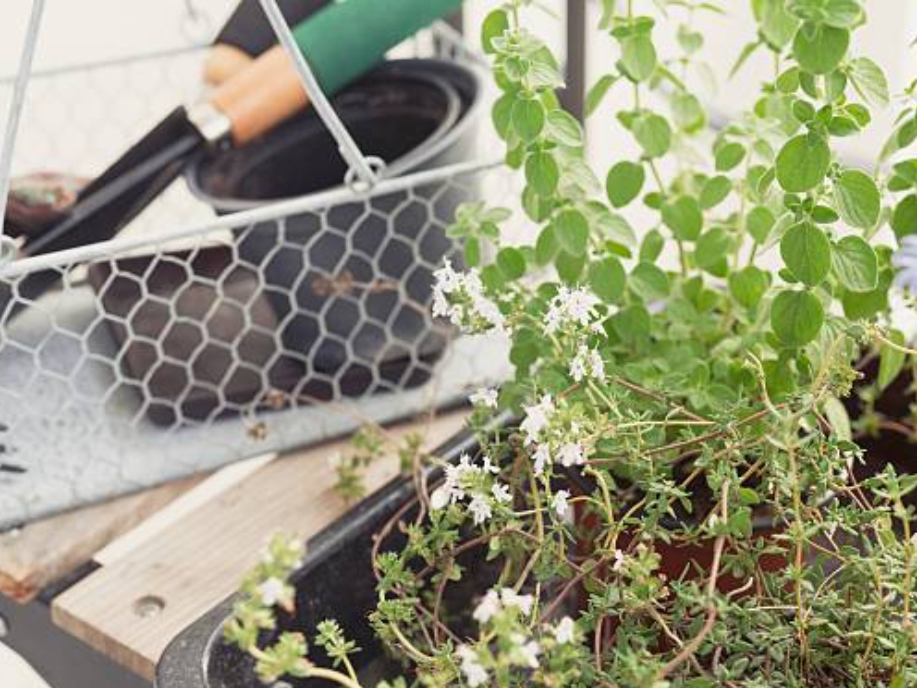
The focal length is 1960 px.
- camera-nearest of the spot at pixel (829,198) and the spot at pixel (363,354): the spot at pixel (829,198)
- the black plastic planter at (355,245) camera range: 87.5 cm
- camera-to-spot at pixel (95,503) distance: 88.3 cm
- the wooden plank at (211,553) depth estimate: 85.1 cm
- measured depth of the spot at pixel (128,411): 91.7 cm
